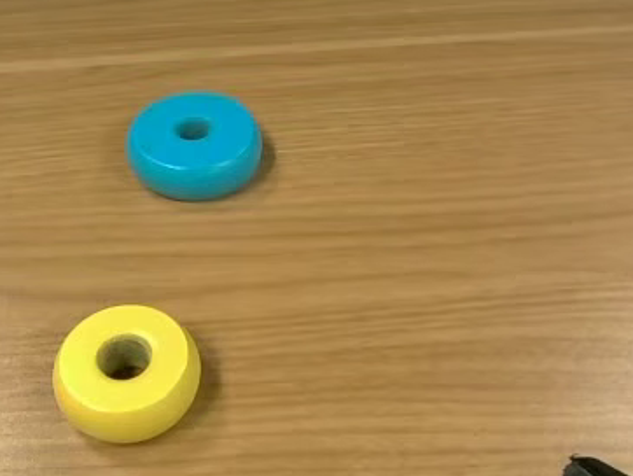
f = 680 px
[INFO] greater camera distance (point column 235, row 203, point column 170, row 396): point column 235, row 203
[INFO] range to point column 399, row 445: 0.23 meters
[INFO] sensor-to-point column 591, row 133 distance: 0.36 meters
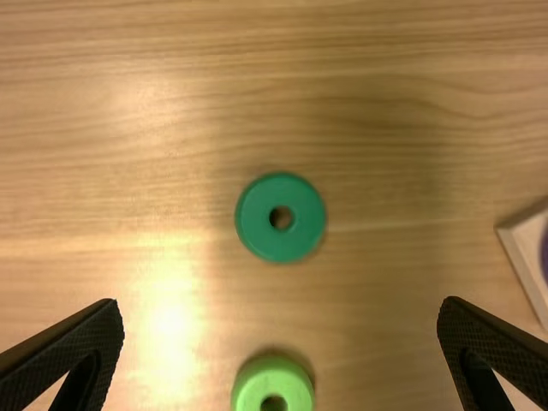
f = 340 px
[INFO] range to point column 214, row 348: 0.22 meters
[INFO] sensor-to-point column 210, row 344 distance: 0.22 meters
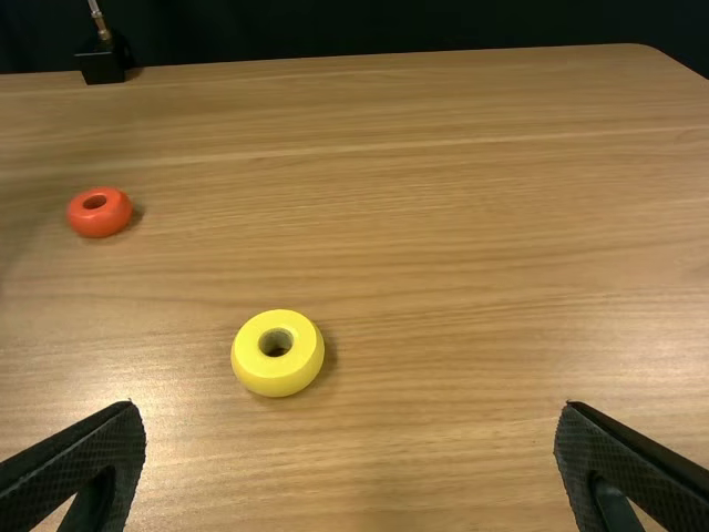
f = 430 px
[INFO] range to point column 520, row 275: 0.28 meters
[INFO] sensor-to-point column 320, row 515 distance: 0.19 meters
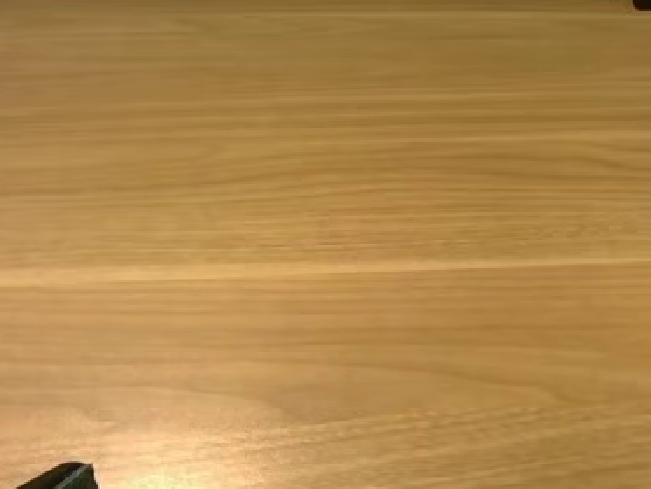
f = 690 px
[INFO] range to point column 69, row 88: 0.45 meters
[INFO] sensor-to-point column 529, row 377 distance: 0.26 meters
